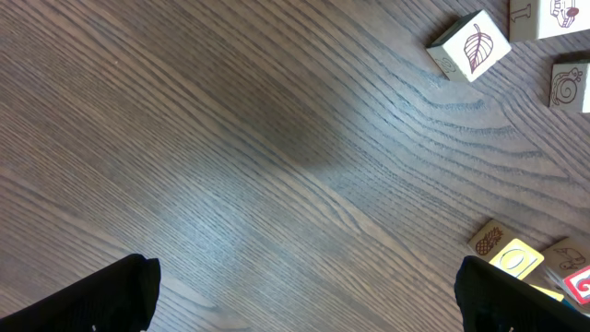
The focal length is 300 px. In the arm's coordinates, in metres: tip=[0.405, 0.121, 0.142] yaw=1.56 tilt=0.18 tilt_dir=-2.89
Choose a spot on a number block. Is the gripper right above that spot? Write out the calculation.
Number block: pixel (566, 254)
Spot straight below the gripper: (304, 158)
Error right in the image: about 0.207 m
Error up in the image: about -0.069 m
Image right, in the arm's axes = (cos(yaw), sin(yaw)) = (cos(1.56), sin(1.56)) = (0.011, 1.000)
Image up, in the arm's axes = (-sin(yaw), cos(yaw)) = (-1.000, 0.011)
Move = error right * image right + error up * image up = 0.207 * (0.011, 1.000) + (-0.069) * (-1.000, 0.011) = (0.071, 0.206) m
Goal = tip + move = (0.405, 0.121) + (0.071, 0.206) = (0.476, 0.327) m
Distance to move = sqrt(0.071^2 + 0.206^2) = 0.218 m
Lined up (within 0.02 m)? 0.218 >= 0.02, so no
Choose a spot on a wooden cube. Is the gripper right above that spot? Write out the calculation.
Wooden cube: pixel (466, 51)
Spot straight below the gripper: (304, 158)
Error right in the image: about 0.097 m
Error up in the image: about 0.077 m
Image right, in the arm's axes = (cos(yaw), sin(yaw)) = (cos(1.56), sin(1.56)) = (0.011, 1.000)
Image up, in the arm's axes = (-sin(yaw), cos(yaw)) = (-1.000, 0.011)
Move = error right * image right + error up * image up = 0.097 * (0.011, 1.000) + 0.077 * (-1.000, 0.011) = (-0.076, 0.098) m
Goal = tip + move = (0.405, 0.121) + (-0.076, 0.098) = (0.329, 0.219) m
Distance to move = sqrt((-0.076)^2 + 0.098^2) = 0.124 m
Lined up (within 0.02 m)? 0.124 >= 0.02, so no
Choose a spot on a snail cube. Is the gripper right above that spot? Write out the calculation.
Snail cube: pixel (568, 100)
Spot straight below the gripper: (304, 158)
Error right in the image: about 0.173 m
Error up in the image: about 0.049 m
Image right, in the arm's axes = (cos(yaw), sin(yaw)) = (cos(1.56), sin(1.56)) = (0.011, 1.000)
Image up, in the arm's axes = (-sin(yaw), cos(yaw)) = (-1.000, 0.011)
Move = error right * image right + error up * image up = 0.173 * (0.011, 1.000) + 0.049 * (-1.000, 0.011) = (-0.047, 0.174) m
Goal = tip + move = (0.405, 0.121) + (-0.047, 0.174) = (0.358, 0.295) m
Distance to move = sqrt((-0.047)^2 + 0.174^2) = 0.180 m
Lined up (within 0.02 m)? 0.180 >= 0.02, so no
